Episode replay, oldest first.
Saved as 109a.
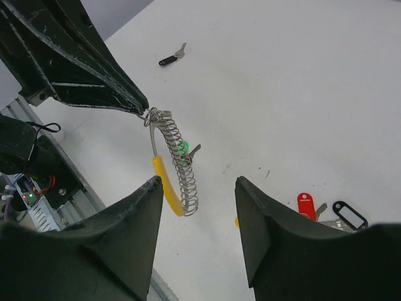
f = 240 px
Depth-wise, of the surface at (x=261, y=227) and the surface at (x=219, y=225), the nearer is the surface at (x=261, y=227).
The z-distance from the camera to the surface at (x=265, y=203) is ten centimetres.
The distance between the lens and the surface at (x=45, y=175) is forty-nine centimetres.
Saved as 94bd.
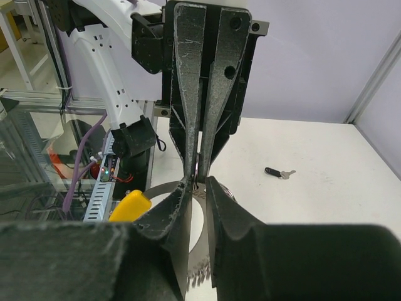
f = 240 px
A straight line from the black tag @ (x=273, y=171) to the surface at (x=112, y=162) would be forty-two centimetres long.
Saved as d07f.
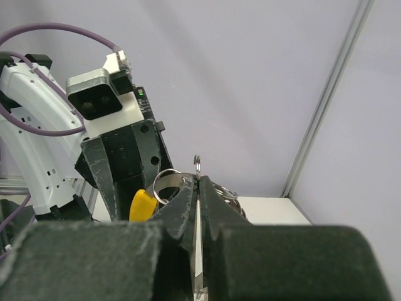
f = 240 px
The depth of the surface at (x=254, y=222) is seventy-eight centimetres.
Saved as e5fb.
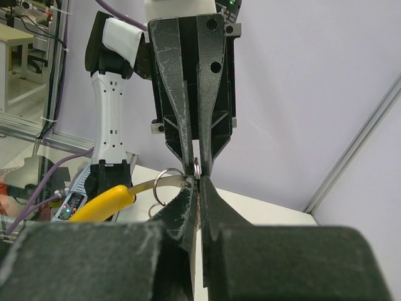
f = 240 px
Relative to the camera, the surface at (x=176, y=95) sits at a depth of eighteen centimetres.
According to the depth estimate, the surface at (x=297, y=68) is seventy-five centimetres from the camera.
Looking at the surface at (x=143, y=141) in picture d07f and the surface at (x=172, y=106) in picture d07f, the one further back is the surface at (x=172, y=106) in picture d07f.
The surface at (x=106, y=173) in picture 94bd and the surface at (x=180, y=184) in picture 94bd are fifty-two centimetres apart.
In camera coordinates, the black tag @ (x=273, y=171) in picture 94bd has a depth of sixty-five centimetres.
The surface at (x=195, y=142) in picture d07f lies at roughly eighty-two centimetres from the camera.
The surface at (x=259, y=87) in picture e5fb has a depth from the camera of seventy-seven centimetres.
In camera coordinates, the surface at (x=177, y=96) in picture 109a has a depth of fifty-three centimetres.
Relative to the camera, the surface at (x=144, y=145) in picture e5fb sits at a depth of eighty-four centimetres.
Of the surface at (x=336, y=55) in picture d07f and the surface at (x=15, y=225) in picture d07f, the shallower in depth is the surface at (x=15, y=225) in picture d07f.
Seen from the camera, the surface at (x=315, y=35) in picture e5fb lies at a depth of seventy-one centimetres.
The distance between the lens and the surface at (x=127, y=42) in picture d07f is sixty-five centimetres.
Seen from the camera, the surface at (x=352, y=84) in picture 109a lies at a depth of forty-four centimetres.
